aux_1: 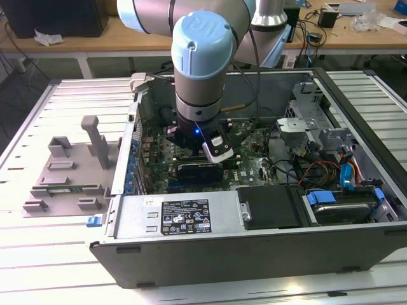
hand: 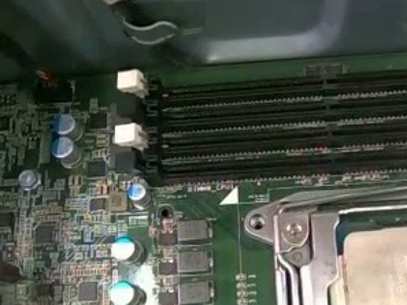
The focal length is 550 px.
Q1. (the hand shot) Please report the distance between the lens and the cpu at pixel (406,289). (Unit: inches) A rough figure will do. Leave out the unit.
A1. 6

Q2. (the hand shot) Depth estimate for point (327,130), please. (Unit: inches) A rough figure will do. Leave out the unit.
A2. 8

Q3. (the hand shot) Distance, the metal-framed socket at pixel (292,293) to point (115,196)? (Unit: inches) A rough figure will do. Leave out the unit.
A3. 3

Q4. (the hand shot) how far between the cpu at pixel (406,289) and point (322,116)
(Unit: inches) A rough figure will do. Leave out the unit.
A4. 3

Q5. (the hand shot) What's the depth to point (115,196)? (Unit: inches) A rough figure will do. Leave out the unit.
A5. 8

